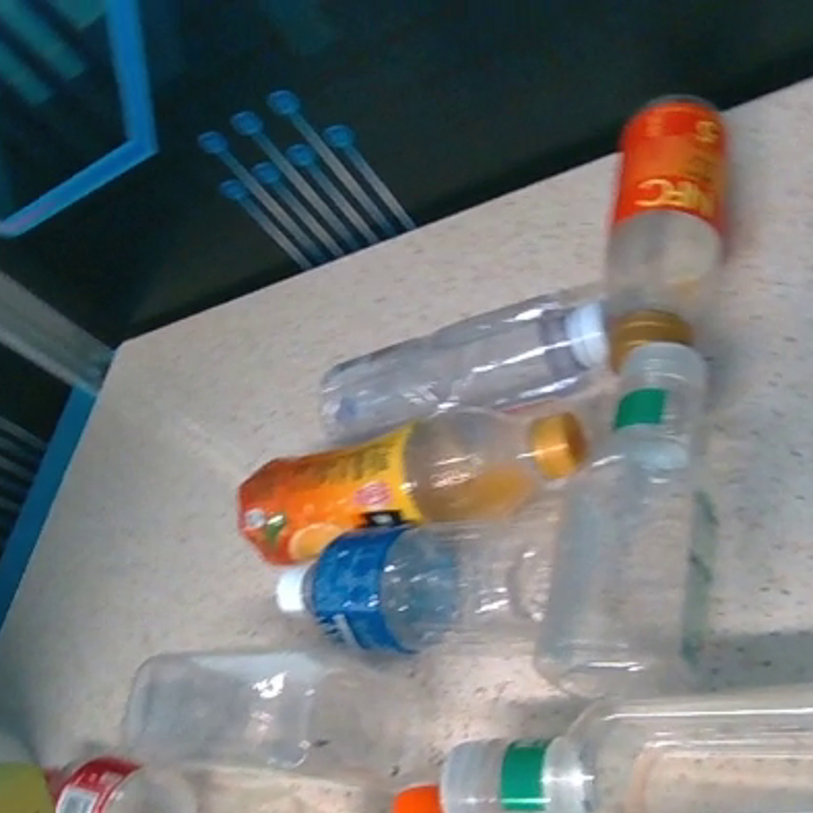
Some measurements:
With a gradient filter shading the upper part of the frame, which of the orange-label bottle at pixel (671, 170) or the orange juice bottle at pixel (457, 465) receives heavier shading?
The orange-label bottle
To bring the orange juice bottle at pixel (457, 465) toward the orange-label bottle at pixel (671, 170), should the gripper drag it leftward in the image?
No
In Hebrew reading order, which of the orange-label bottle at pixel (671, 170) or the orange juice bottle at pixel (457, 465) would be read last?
The orange juice bottle
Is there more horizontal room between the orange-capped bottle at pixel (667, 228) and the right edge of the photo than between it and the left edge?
No
